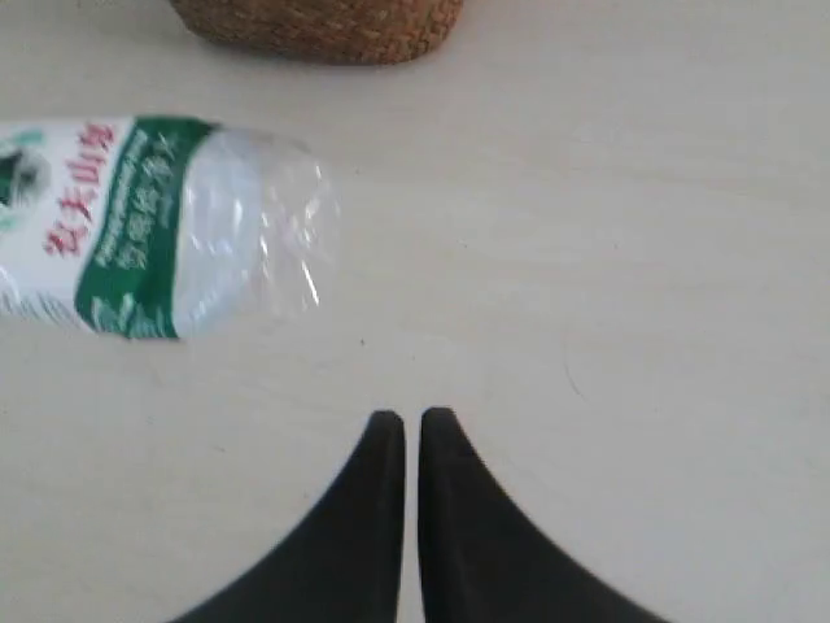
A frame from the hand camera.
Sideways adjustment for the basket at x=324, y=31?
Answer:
left 4.2 centimetres
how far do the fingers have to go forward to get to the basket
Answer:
about 25.2 centimetres
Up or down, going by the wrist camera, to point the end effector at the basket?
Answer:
up
